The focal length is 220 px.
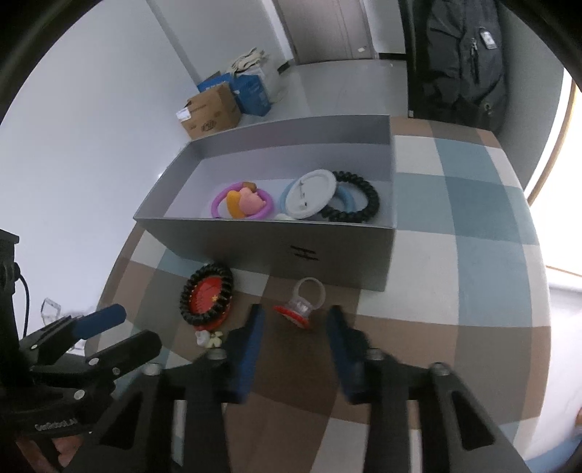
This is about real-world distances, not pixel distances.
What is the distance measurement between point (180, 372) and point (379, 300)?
0.361 feet

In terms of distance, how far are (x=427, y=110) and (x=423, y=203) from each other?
351mm

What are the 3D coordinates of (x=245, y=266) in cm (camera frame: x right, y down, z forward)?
(-3.6, 0.9, 15.4)

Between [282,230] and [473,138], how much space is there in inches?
9.53

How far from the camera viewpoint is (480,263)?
0.368ft

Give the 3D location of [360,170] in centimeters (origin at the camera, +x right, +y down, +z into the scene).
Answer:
(5.0, -6.5, 16.3)

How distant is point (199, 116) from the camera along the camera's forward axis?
86.3 centimetres

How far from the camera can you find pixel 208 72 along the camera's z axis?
98.5cm

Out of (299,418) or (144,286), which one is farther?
(144,286)

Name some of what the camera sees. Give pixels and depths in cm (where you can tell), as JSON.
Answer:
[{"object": "clear ring", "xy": [304, 303]}, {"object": "grey box", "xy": [327, 251], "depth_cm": 10.2}, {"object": "checked tablecloth", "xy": [455, 255], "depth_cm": 12.2}]

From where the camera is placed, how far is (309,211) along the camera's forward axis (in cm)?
14.5

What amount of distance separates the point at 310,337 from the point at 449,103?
17.18 inches

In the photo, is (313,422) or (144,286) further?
(144,286)

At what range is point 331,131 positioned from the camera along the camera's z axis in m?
0.143

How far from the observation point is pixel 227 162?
197 mm

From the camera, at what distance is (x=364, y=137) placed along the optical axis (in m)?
0.138

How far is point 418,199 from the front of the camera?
0.151m

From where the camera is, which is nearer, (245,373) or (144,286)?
(245,373)
